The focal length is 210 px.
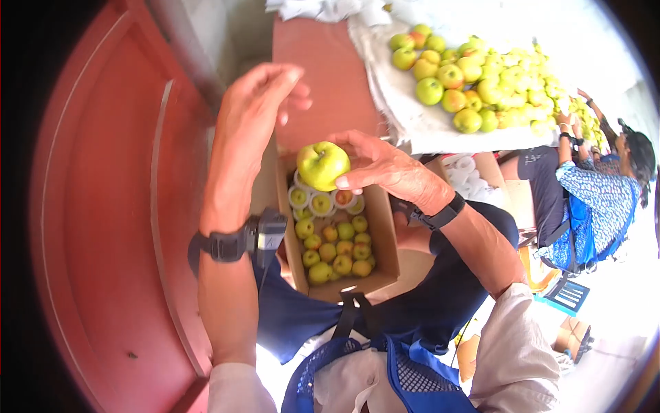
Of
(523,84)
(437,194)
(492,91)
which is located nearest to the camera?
(437,194)

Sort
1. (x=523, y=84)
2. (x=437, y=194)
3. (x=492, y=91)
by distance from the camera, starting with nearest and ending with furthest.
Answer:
1. (x=437, y=194)
2. (x=492, y=91)
3. (x=523, y=84)

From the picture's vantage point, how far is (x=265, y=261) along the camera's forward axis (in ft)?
0.780

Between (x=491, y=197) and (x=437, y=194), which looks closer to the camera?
(x=437, y=194)

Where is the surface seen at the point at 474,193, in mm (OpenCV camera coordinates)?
(455, -73, 675)

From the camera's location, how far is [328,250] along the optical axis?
707 millimetres

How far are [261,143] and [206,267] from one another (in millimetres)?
142

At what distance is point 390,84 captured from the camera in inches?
16.12

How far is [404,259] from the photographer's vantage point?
802 mm

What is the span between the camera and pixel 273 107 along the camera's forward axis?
16.5 cm

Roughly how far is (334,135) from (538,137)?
0.730 m

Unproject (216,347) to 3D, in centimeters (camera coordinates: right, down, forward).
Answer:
(-18.6, 18.7, 20.6)

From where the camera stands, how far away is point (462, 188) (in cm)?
67.9

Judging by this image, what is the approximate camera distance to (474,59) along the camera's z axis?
365 mm

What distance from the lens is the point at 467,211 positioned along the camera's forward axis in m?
0.271

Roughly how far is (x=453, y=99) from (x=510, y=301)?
42.8 cm

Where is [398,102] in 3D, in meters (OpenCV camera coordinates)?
(0.106, -0.242, 0.409)

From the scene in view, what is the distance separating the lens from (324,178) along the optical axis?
0.268m

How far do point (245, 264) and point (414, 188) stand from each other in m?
0.233

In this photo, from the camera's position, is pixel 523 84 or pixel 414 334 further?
pixel 523 84

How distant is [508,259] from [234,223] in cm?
37.1

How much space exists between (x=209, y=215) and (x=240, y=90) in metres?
0.123

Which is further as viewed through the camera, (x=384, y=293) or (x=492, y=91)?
(x=384, y=293)
